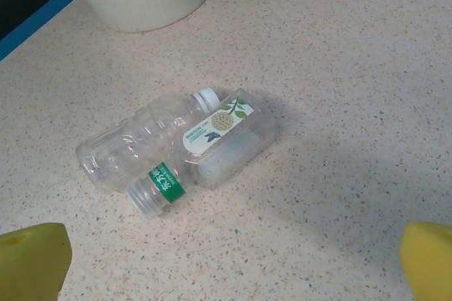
Query: How far in the gripper's pointing direction does the white-capped bottle near (114, 156) lie beyond the fingertips?
Result: Roughly 214 millimetres.
Query: Which side of the fingers is the white-capped bottle near (114, 156) on, and how far over?
Result: Left: 117 millimetres.
